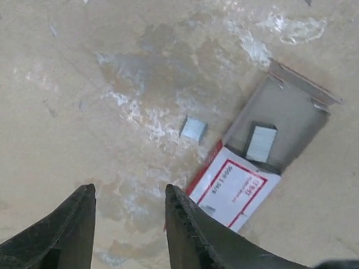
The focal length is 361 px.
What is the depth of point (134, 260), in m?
0.26
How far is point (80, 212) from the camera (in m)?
0.11
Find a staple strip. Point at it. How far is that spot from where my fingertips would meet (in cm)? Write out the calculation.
Where the fingertips would meet: pixel (128, 212), depth ≈ 14.8 cm
Staple strip: pixel (262, 145), depth ≈ 19.5 cm
Ahead = object depth − fingertip depth = 19.5 − 14.8 = 4.7 cm
Right of the fingertips ≈ 7.3 cm
Down from the fingertips ≈ -2.8 cm
Total distance = √(ahead² + right² + down²) = √(4.7² + 7.3² + (-2.8)²) = 9.1 cm
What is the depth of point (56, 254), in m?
0.08
